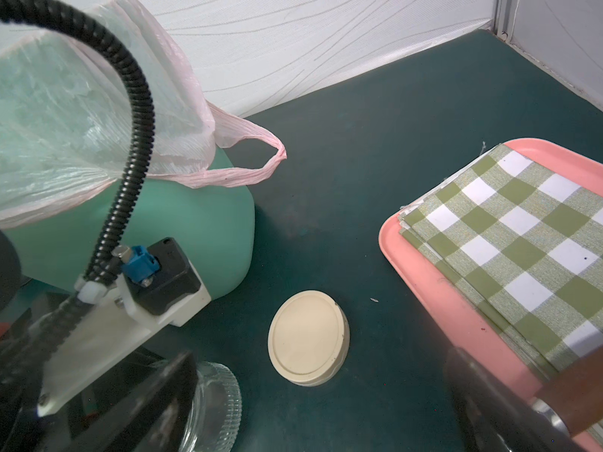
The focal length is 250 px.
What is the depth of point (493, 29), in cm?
51.2
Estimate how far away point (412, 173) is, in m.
0.343
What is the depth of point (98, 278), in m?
0.118
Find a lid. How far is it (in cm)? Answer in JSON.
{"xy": [308, 341], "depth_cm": 24.4}
